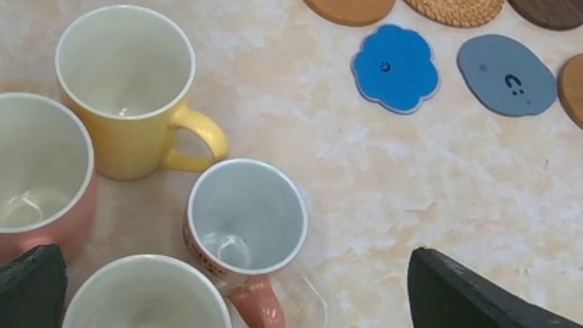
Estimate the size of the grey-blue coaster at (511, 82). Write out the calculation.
Real size ≈ 8.7 cm
Endpoints: (469, 40), (541, 112)
Size in the image = √((541 - 469)² + (112 - 40)²) = 102 px
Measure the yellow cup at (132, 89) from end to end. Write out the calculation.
Real size ≈ 10.9 cm
Endpoints: (102, 7), (161, 166)
Size in the image = √((161 - 102)² + (166 - 7)²) = 170 px
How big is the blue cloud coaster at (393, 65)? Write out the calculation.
Real size ≈ 7.0 cm
Endpoints: (361, 50), (436, 88)
Size in the image = √((436 - 361)² + (88 - 50)²) = 84 px
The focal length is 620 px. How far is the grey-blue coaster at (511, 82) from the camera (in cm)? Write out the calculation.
Distance = focal length × real size / size in the image = 620 × 8.7 / 102 = 52.9 cm
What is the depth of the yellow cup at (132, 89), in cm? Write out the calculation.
Distance = focal length × real size / size in the image = 620 × 10.9 / 170 = 39.8 cm
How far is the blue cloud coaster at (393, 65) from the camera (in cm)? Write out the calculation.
Distance = focal length × real size / size in the image = 620 × 7.0 / 84 = 51.7 cm
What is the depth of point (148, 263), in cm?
30.8
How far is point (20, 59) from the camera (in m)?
0.467
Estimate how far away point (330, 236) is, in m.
0.445
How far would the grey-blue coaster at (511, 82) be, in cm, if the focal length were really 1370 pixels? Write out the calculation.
Distance = focal length × real size / size in the image = 1370 × 8.7 / 102 = 116.9 cm
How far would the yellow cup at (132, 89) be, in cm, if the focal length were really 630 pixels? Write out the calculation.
Distance = focal length × real size / size in the image = 630 × 10.9 / 170 = 40.4 cm
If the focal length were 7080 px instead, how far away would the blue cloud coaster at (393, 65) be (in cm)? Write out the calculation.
Distance = focal length × real size / size in the image = 7080 × 7.0 / 84 = 590.0 cm
